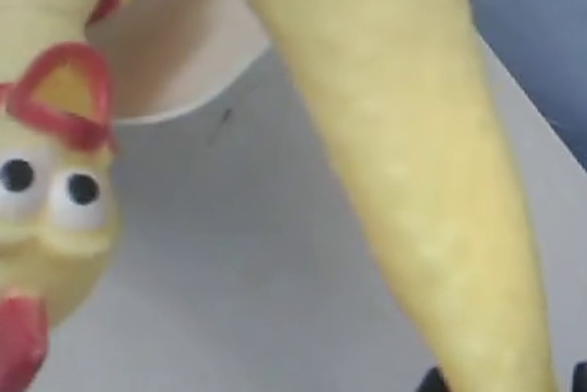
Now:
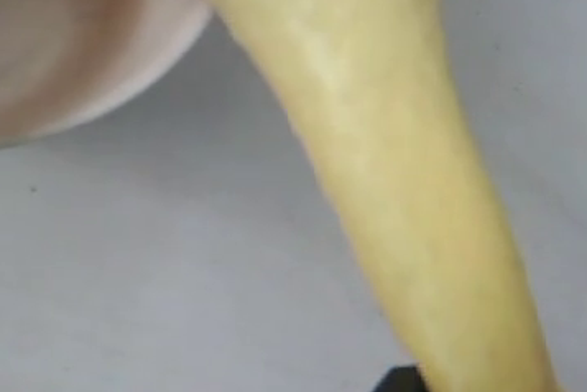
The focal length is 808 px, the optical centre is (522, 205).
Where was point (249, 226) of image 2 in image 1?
[161, 306]
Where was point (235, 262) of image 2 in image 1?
[144, 333]
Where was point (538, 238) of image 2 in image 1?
[388, 367]
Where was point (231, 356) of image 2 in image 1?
out of view
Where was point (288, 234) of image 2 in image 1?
[190, 319]
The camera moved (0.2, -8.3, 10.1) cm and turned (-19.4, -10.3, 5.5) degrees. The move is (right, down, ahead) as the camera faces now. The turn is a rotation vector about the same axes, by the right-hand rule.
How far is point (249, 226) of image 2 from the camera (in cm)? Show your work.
Same point in image 1: (161, 306)
Lens distortion: small
Without the rotation = (161, 306) rotated by (19.4, 10.3, -5.5) degrees = (320, 57)
Parallax in y = 57 - 226 = -169 px
Pixels from centre = 57 - 205 = -148 px
Depth = (focal length * move down - pixels from centre * move ahead) / parallax = (808 * (-8.3) - (-148) * 10.1) / (-169) = (-6706.4 - (-1494.8)) / (-169) = -5211.6 / (-169) = 30.8 cm
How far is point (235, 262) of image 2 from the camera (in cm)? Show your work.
Same point in image 1: (144, 333)
Lens distortion: small
Without the rotation = (144, 333) rotated by (19.4, 10.3, -5.5) degrees = (310, 84)
Parallax in y = 84 - 262 = -178 px
Pixels from centre = 84 - 205 = -121 px
Depth = (focal length * move down - pixels from centre * move ahead) / parallax = (808 * (-8.3) - (-121) * 10.1) / (-178) = (-6706.4 - (-1222.1)) / (-178) = -5484.3 / (-178) = 30.8 cm
